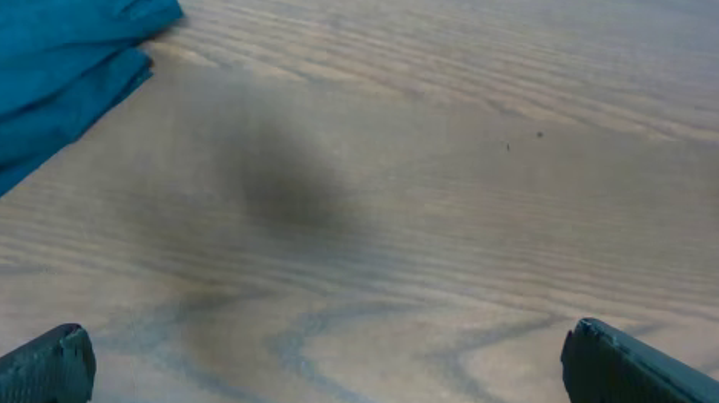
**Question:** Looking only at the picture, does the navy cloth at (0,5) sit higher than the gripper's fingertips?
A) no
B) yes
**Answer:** B

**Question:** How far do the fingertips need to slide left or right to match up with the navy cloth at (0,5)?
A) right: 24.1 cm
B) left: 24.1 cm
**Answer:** B

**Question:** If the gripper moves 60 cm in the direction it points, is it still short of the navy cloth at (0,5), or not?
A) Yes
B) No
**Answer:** B

